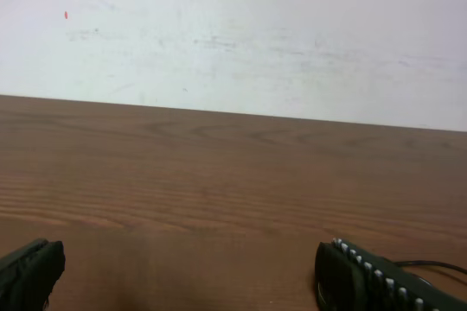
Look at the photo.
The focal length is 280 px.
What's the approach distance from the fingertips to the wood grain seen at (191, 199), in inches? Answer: Still 9.2 inches.
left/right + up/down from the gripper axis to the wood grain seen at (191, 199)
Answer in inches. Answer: You'd move 0.1 inches to the left and 5.6 inches down.
